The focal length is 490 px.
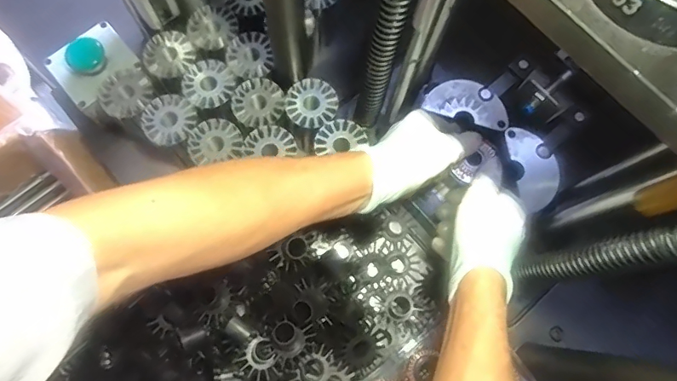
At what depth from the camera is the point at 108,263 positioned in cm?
28.1

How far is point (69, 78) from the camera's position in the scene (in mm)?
501

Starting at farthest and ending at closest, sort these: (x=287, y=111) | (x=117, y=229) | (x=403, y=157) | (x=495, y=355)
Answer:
1. (x=287, y=111)
2. (x=403, y=157)
3. (x=495, y=355)
4. (x=117, y=229)

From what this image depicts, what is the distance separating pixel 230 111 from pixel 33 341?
0.958 ft

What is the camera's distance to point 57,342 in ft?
0.824

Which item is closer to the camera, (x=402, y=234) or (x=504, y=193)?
(x=504, y=193)

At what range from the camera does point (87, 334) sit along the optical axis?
510 mm

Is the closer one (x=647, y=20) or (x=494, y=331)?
(x=647, y=20)

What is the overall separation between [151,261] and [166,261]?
0.011 m

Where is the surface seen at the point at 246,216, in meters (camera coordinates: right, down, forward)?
(-0.062, 0.017, 0.327)

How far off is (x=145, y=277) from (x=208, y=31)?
297 mm

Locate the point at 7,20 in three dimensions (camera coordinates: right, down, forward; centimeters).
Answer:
(-94.5, -48.7, 136.3)

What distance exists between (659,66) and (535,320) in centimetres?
38.0

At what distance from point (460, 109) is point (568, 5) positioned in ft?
0.884

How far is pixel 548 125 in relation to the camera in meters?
0.511

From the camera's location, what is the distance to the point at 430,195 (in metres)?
0.521

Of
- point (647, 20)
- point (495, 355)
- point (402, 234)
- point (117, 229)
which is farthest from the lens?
point (402, 234)

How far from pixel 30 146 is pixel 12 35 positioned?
1.137m

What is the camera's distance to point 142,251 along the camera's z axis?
0.956 ft

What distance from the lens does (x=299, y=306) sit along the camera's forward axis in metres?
0.427

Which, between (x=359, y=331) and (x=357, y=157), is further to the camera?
(x=359, y=331)

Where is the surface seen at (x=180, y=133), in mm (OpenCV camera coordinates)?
(-154, -56, 474)

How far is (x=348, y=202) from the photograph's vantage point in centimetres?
39.5
